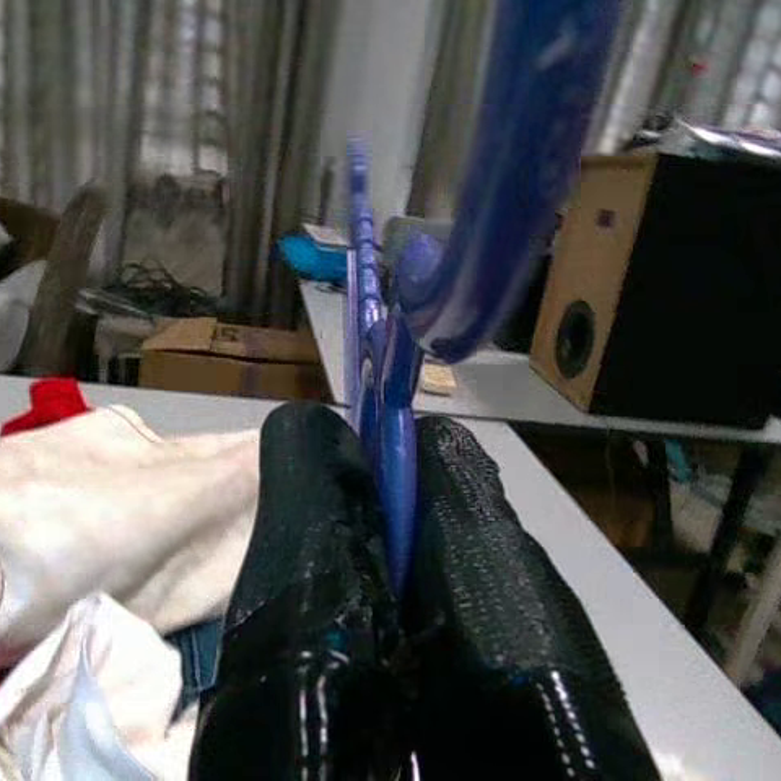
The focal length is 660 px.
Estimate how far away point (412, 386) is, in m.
0.079
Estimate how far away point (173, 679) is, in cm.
24.6
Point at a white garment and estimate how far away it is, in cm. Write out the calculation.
Position in the image: (83, 708)
Opposite edges: (0, 687), (179, 687)
Span in pixels = 179 − 0 = 179 px
True span ≈ 6.4 cm
Depth = focal length × true span / span in pixels = 660 × 6.4 / 179 = 23.6 cm
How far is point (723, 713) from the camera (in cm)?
40.2
